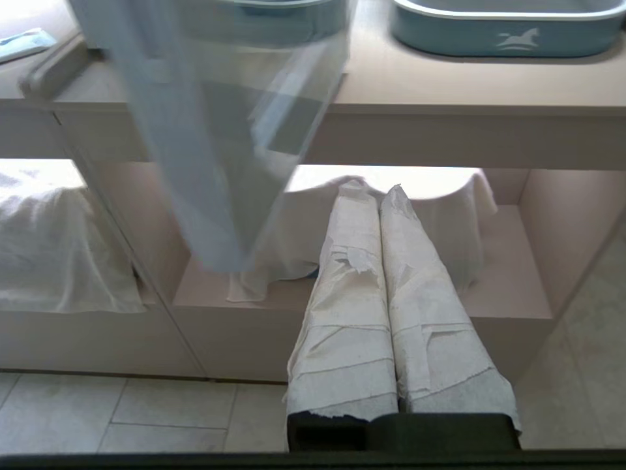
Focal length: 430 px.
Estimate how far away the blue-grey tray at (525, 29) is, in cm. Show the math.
Real span ≈ 32.6 cm
Opposite edges: (390, 29), (621, 29)
Apparent span = 621 - 390 = 231 px
Distance from the camera = focal length · real span / apparent span = 430 · 32.6 / 231 = 60.7 cm
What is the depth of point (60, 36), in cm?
68.2
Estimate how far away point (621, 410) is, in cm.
115.1
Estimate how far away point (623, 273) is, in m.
1.443
